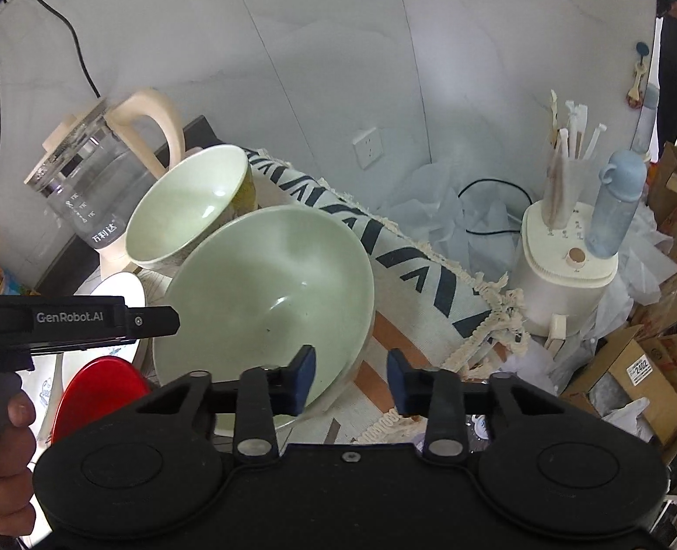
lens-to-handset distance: can't see any handset
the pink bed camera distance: pink bed not found
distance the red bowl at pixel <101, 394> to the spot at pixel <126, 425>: 0.207 m
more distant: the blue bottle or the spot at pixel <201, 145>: the spot at pixel <201, 145>
